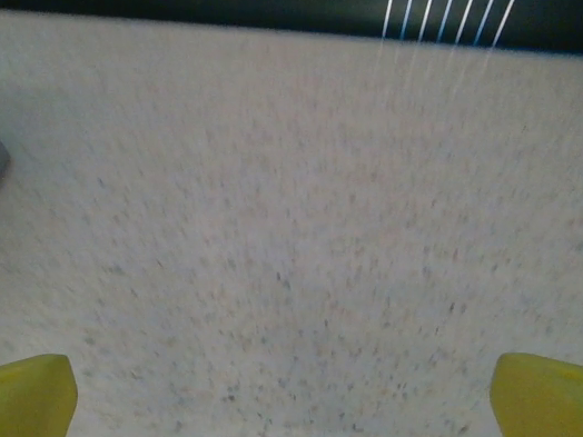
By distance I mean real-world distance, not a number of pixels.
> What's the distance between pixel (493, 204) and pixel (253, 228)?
16.3 cm
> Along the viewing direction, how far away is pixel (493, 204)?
29.9 cm
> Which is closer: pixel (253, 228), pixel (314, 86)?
pixel (253, 228)
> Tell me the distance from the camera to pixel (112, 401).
20.9 cm
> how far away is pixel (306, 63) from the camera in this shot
39.6 cm
